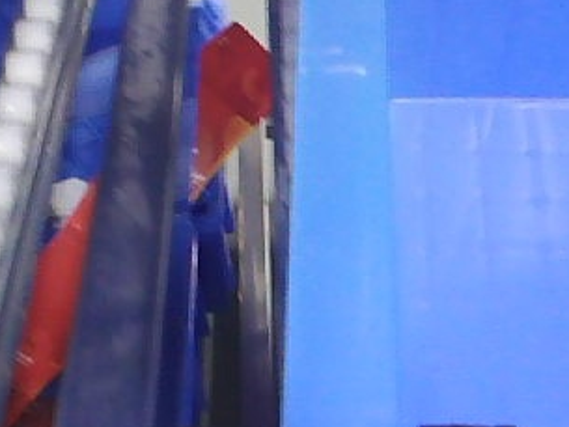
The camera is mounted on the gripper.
Of the grey metal rail at column 137, row 189 and the spot at column 413, row 198, which sits deeper in the scene? The grey metal rail at column 137, row 189.
Can you tell if the spot at column 325, row 284 is closer to the camera than the spot at column 489, row 330? Yes.
The spot at column 499, row 370 and the spot at column 390, row 269: which is further from the camera? The spot at column 499, row 370.
Need depth of the spot at column 400, row 207 from the camera. Round it. Around 13 inches.
The spot at column 400, row 207 and the grey metal rail at column 137, row 189: distance? Round it. Around 7 inches.
What's the range from the camera to the spot at column 405, row 282? Round it. Around 12 inches.
So how far is the spot at column 390, row 269 from the spot at column 405, row 282? Round it. Around 7 inches.
